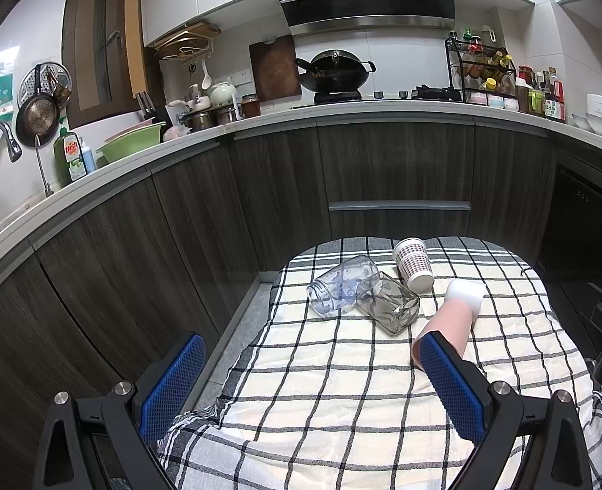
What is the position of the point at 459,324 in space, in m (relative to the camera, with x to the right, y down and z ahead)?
(0.217, 0.107, 0.295)

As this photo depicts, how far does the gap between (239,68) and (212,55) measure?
21.8cm

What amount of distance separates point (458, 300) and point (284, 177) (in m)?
0.834

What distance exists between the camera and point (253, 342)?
0.413m

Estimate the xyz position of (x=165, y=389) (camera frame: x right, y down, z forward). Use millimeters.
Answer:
(-46, 48, 69)

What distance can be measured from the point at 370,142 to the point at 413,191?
252 mm

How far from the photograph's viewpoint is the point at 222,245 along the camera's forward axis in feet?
3.289

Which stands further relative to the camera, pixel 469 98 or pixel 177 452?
pixel 469 98

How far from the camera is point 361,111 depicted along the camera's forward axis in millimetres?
802

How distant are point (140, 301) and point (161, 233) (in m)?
0.206

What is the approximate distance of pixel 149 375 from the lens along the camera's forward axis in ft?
0.232

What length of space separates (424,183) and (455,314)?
720mm

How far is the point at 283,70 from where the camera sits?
4.148 feet

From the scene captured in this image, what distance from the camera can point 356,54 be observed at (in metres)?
1.144

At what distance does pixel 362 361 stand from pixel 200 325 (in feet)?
2.222

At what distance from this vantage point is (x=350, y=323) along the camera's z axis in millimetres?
419

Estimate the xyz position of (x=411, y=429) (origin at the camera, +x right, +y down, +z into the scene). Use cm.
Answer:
(13.3, 22.2, 23.6)

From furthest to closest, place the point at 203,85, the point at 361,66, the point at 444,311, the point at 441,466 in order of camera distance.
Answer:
the point at 203,85 → the point at 361,66 → the point at 444,311 → the point at 441,466

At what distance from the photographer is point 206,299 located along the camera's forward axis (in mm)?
893

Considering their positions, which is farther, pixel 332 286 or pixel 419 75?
pixel 419 75

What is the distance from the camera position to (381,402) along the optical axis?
281 millimetres

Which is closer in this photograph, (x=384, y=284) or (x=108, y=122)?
(x=384, y=284)

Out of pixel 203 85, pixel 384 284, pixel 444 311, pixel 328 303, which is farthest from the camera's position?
pixel 203 85
